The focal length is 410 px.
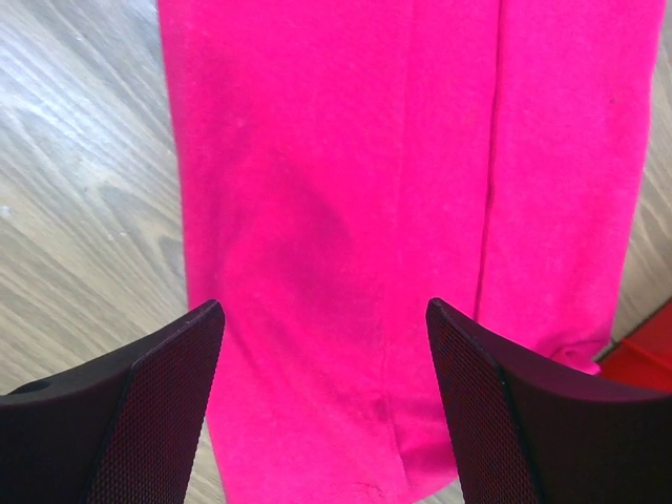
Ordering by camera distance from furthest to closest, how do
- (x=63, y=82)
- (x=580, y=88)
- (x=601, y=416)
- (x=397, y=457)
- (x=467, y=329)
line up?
(x=397, y=457)
(x=580, y=88)
(x=63, y=82)
(x=467, y=329)
(x=601, y=416)

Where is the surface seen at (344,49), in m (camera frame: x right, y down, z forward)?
(0.003, -0.094, 0.189)

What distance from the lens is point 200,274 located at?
0.208 meters

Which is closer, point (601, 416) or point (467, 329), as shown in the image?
point (601, 416)

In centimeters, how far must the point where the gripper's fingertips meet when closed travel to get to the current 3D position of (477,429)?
6.9

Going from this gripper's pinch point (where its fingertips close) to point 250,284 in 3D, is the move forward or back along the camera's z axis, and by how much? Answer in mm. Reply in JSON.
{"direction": "forward", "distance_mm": 64}

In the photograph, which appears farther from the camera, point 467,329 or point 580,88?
point 580,88

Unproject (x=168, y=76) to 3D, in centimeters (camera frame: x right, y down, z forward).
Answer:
(-7.6, -7.9, 18.2)

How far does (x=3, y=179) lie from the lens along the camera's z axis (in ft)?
0.610

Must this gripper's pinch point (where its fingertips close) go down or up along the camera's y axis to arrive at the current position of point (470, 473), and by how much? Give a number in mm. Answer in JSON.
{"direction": "down", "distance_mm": 35}

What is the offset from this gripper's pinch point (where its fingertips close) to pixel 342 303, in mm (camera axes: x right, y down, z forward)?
(8, 7, 73)

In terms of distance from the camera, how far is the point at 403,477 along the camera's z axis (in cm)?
25.1

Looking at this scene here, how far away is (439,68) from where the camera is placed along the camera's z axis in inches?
7.76

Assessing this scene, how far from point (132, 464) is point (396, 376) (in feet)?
0.577

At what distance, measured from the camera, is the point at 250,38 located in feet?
0.596

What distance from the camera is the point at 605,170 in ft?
0.737

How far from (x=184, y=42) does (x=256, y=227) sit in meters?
0.088

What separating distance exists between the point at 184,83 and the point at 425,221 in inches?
5.27

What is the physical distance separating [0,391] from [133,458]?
0.187 metres

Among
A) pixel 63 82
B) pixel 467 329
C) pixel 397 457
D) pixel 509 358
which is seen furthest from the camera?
pixel 397 457

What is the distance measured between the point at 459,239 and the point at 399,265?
0.118 feet

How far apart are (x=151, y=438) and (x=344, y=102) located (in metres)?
0.159

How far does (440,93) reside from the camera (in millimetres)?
200

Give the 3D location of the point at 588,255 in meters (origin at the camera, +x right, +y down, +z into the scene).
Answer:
(0.144, 0.001, 0.236)

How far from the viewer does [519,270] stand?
0.767ft

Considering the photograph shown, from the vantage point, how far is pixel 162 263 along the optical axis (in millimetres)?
207

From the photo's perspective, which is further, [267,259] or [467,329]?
[267,259]
